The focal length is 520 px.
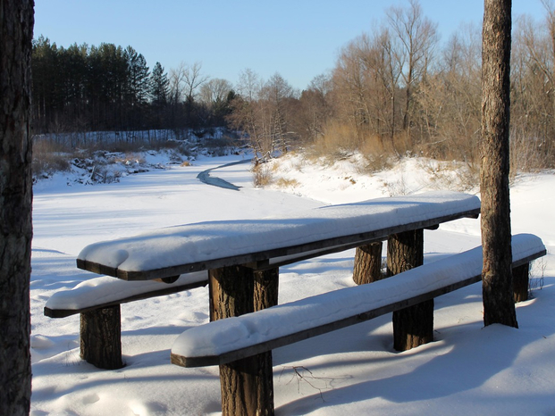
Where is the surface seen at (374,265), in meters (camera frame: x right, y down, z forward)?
(0.98, 0.58, 5.24)

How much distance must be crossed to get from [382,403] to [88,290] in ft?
6.53

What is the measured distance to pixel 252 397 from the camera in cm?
263

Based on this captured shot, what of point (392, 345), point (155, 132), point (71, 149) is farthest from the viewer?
point (155, 132)

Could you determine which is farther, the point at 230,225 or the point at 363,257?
the point at 363,257

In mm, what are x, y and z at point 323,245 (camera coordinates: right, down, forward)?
(288, 234, 3266)

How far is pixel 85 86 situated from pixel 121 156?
2065 cm

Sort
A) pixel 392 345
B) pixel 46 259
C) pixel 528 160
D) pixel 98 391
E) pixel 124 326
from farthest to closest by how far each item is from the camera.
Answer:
pixel 528 160 > pixel 46 259 > pixel 124 326 > pixel 392 345 > pixel 98 391

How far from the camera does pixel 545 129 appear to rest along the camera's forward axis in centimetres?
1656

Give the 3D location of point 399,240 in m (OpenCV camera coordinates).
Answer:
(1.03, 0.28, 4.38)

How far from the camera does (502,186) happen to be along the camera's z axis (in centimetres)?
336

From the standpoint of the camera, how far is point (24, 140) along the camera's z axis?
1595 mm

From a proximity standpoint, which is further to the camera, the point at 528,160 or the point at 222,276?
the point at 528,160

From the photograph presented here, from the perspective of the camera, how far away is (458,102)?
17.1 meters

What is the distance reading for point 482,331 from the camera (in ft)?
11.1

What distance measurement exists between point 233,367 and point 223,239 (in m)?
0.68

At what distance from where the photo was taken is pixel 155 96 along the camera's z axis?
62.7 meters

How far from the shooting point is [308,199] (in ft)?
59.0

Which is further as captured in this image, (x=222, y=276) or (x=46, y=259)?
(x=46, y=259)

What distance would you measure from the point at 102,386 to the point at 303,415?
4.25ft

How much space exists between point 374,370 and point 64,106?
50108 millimetres

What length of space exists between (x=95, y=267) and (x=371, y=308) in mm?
1540

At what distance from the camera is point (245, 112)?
1373 inches
